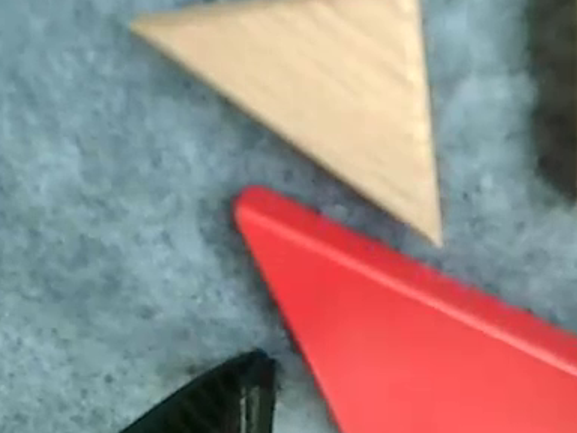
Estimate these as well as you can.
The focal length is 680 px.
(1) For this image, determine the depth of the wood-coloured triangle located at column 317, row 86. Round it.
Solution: 8 cm
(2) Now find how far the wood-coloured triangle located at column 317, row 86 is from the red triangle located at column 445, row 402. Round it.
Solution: 5 cm
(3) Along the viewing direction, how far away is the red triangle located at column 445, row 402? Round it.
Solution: 10 cm
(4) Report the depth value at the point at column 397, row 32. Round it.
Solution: 8 cm
